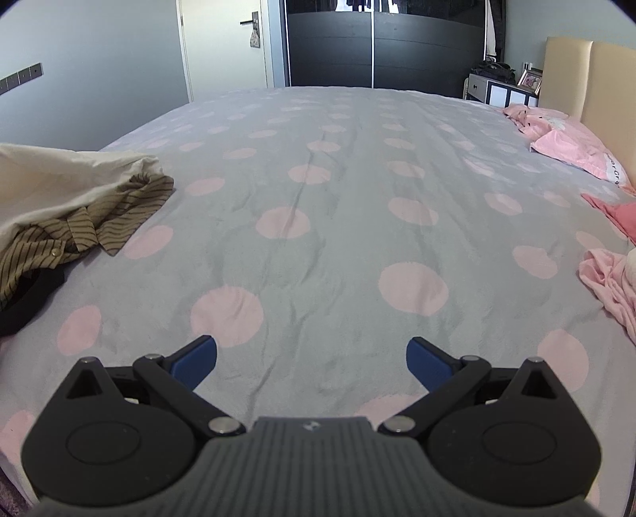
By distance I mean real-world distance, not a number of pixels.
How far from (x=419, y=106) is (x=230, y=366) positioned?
3.660 feet

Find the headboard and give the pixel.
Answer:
(588, 75)

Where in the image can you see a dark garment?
(24, 302)

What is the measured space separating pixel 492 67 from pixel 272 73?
5.678 feet

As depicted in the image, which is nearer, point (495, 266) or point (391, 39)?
point (495, 266)

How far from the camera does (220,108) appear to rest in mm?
1037

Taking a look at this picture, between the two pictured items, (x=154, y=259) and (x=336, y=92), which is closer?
(x=154, y=259)

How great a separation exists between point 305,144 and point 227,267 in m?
0.398

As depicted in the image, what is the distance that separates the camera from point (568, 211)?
1.338 ft

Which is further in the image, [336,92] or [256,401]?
[336,92]

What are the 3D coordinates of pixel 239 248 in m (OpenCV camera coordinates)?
(-0.086, -0.023, 0.337)

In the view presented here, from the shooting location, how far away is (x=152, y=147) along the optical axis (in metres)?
0.714

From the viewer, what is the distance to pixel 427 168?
50.8 cm

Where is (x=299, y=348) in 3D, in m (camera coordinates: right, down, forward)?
(-0.012, 0.066, 0.239)

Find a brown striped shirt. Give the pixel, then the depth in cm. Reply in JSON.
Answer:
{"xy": [92, 227], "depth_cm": 33.7}

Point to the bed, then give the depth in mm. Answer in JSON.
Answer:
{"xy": [337, 190], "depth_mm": 440}

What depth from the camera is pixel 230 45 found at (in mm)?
1956

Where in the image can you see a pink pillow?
(572, 147)

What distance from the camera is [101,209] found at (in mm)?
361

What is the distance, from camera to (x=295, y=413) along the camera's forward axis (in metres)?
0.196

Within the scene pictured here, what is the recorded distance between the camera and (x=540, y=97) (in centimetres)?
110.7

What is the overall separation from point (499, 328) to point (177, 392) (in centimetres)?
27.4
